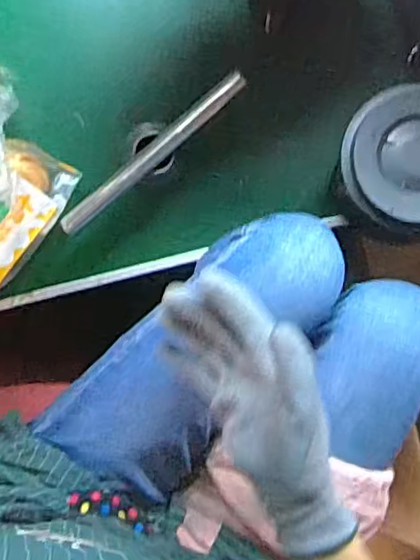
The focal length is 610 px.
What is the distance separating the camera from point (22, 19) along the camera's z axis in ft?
1.899

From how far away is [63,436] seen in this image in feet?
1.831

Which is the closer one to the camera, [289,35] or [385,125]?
[385,125]

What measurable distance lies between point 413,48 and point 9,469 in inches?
21.28

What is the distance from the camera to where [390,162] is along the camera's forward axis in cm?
50.6

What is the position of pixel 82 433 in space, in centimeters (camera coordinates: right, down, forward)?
(-11.4, 13.7, 55.3)

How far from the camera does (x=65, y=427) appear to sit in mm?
560

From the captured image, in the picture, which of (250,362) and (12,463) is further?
(12,463)

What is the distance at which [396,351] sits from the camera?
511 mm

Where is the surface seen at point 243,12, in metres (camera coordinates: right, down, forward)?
(0.032, -0.256, 0.573)

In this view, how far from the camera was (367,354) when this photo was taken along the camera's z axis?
514mm

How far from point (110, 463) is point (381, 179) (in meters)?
0.342

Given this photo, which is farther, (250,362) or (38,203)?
(38,203)

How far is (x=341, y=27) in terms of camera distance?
56.7cm

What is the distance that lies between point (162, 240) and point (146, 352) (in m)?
0.143

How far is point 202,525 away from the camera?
24.12 inches

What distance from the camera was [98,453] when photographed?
55.1 cm

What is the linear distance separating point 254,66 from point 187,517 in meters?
0.453

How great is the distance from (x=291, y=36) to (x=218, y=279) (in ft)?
0.958

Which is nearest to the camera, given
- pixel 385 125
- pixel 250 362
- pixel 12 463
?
pixel 250 362

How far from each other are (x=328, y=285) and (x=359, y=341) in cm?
5.6

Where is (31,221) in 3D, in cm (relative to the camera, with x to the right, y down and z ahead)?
(-16.4, -5.4, 55.9)

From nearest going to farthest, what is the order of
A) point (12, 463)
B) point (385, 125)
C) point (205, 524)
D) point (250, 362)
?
1. point (250, 362)
2. point (385, 125)
3. point (12, 463)
4. point (205, 524)
